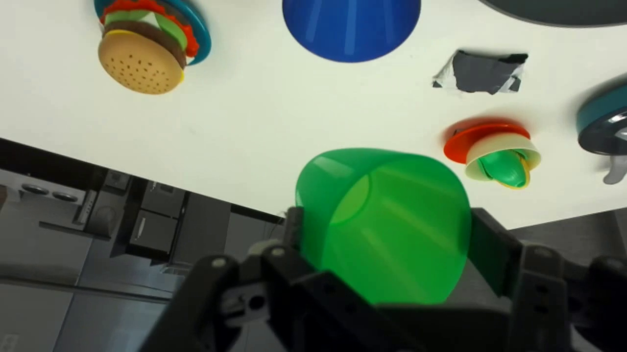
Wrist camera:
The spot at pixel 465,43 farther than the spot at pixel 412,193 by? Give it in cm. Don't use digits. Fourteen centimetres
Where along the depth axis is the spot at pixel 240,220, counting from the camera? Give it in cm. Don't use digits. Three hundred five centimetres
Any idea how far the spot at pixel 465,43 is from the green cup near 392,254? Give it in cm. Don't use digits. Twenty-three centimetres
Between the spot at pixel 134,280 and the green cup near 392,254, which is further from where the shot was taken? The spot at pixel 134,280
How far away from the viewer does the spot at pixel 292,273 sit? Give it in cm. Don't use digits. Eleven centimetres
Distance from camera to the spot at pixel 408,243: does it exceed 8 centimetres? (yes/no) Yes
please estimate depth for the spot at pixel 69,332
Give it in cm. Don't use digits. Two hundred forty-six centimetres
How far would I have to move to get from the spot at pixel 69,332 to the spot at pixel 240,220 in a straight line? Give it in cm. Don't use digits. One hundred thirty-nine centimetres
